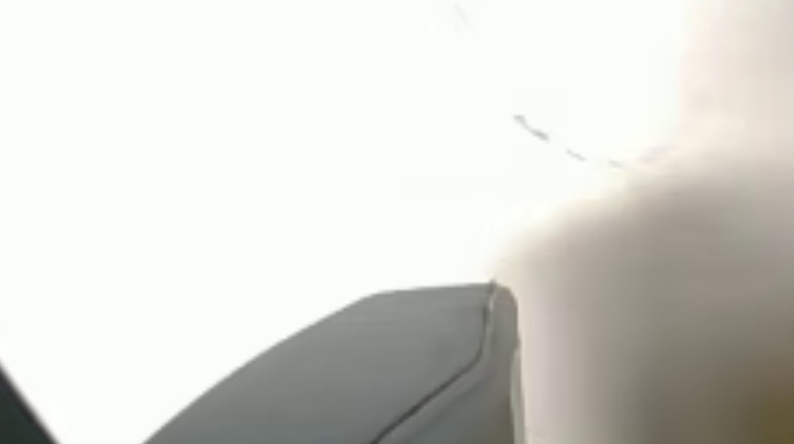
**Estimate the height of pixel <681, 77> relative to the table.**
Its height is 0 inches.

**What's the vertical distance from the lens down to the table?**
The camera is at 7 inches.

